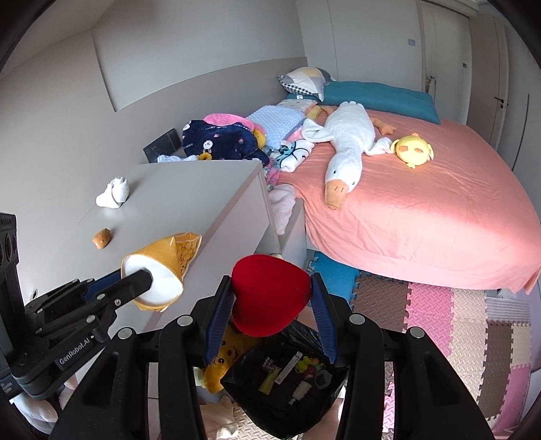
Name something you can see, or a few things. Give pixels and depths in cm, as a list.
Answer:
- black trash bag (288, 380): 64.6 cm

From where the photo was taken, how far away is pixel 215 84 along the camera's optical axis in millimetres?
872

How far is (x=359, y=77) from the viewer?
2.033 meters

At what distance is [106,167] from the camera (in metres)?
0.501

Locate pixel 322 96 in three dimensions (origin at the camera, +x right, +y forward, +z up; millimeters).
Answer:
(439, 1514, 1050)

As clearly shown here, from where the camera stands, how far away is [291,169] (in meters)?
0.850

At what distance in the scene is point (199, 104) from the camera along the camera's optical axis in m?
0.820

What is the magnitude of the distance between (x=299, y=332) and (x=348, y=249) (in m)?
0.422

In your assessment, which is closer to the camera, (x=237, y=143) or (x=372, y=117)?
(x=237, y=143)

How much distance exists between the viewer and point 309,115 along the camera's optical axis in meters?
1.285

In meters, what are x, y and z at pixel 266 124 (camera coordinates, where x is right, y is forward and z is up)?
(-0.019, 0.920, 0.451)

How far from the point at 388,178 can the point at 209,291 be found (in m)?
0.795

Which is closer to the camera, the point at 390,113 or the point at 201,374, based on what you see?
the point at 201,374

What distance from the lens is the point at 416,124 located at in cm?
117.7

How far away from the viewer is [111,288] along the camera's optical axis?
112 millimetres

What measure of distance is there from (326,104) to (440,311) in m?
1.690

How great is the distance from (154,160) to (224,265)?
55.9cm

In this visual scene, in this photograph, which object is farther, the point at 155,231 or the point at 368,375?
the point at 155,231
